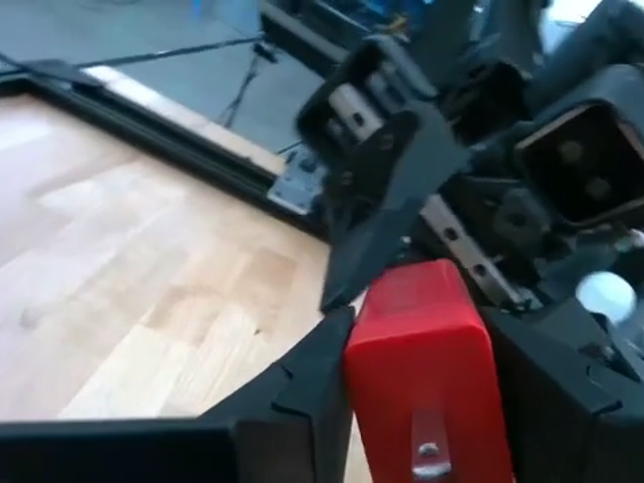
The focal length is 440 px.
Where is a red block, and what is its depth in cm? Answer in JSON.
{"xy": [420, 350], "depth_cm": 8.1}
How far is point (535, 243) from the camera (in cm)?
18.3
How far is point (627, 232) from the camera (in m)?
0.177
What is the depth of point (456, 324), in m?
0.082
